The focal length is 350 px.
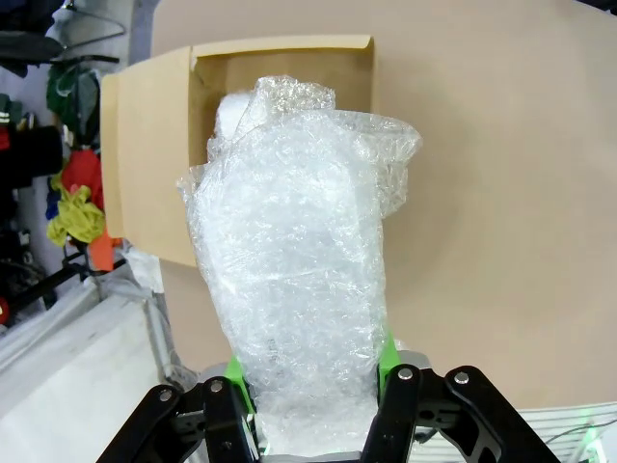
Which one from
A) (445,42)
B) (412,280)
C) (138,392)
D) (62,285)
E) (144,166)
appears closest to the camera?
(445,42)

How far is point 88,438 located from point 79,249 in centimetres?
93.2

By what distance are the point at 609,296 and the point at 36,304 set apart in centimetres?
268.0

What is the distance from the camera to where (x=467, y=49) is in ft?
1.072

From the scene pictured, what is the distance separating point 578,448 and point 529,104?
33.30 inches

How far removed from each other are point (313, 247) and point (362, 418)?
7.6 cm

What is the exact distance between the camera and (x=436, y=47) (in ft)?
1.098

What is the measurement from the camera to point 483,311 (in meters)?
0.413

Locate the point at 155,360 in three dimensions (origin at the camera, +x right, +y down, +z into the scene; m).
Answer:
(-0.873, 0.685, 1.741)

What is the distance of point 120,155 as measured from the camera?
0.415 m

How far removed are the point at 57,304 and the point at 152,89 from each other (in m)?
1.716

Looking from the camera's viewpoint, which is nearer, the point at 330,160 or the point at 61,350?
the point at 330,160

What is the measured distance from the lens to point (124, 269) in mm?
1647

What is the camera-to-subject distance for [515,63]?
1.040 feet

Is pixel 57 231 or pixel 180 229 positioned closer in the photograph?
pixel 180 229

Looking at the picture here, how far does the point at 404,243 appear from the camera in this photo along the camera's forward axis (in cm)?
41.1

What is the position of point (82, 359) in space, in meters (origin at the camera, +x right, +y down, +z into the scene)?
(-0.973, 0.516, 1.197)

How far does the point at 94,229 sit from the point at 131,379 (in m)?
0.776

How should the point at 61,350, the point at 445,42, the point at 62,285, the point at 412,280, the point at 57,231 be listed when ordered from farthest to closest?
the point at 62,285
the point at 57,231
the point at 61,350
the point at 412,280
the point at 445,42

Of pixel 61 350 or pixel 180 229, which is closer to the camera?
pixel 180 229

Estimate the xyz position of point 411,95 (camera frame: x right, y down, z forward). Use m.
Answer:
(0.110, -0.158, 0.358)

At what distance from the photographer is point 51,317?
138.0 centimetres

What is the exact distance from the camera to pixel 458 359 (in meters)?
0.442
